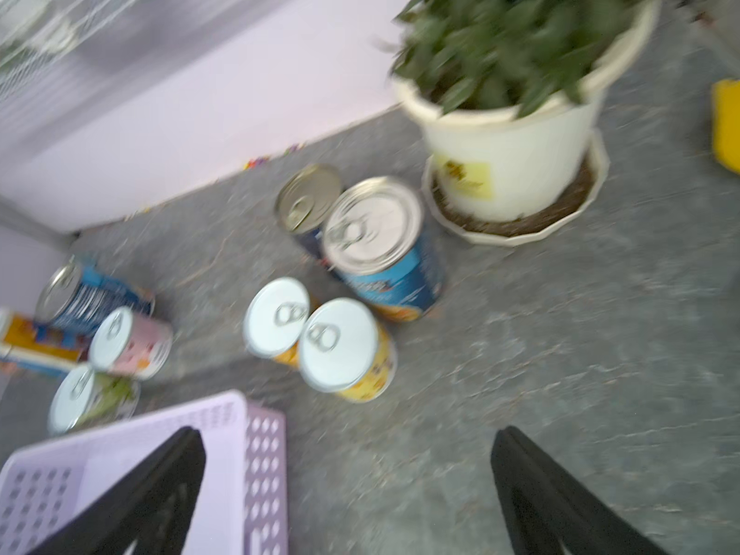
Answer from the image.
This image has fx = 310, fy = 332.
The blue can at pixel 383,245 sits 9.4 in from the camera.
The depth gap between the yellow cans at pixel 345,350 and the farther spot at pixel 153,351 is 5.2 in.
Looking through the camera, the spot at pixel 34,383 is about 19.3 in away.
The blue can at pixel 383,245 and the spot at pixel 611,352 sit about 7.5 in from each other.
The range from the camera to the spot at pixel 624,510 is 8.7 in.
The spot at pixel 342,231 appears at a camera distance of 10.0 in.
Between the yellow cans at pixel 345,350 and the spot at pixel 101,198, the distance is 25.4 in.
